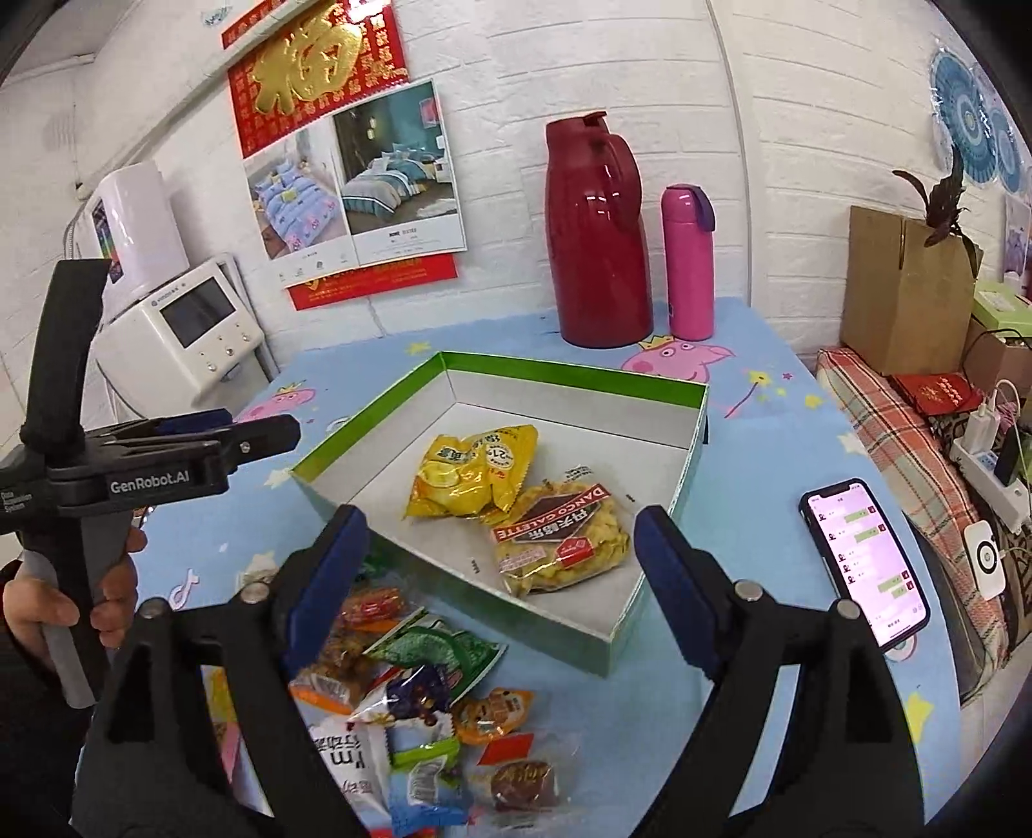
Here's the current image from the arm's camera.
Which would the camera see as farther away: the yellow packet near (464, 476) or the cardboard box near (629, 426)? the cardboard box
